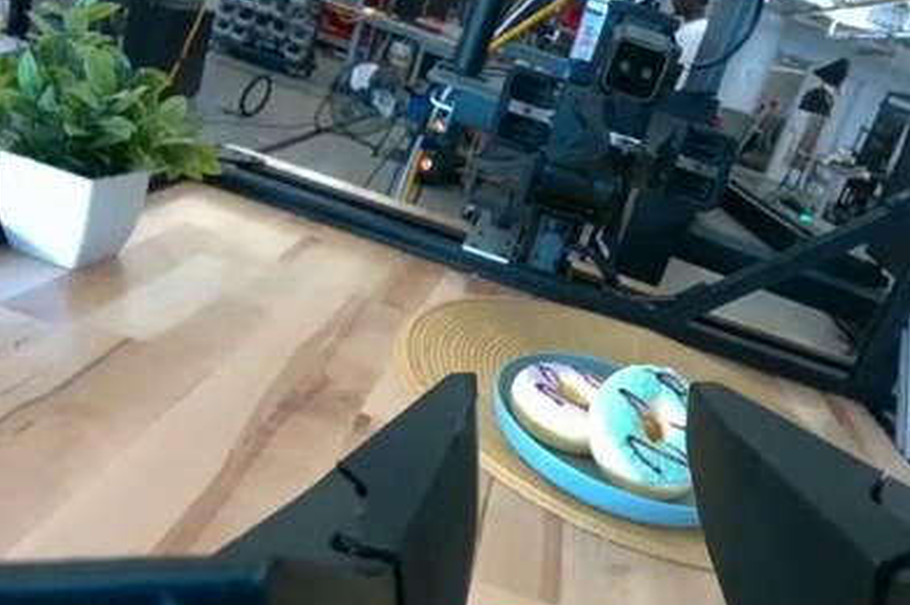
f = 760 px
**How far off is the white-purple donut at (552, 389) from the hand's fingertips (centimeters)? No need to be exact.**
34cm

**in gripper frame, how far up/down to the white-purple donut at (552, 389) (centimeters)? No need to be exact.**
down by 16cm

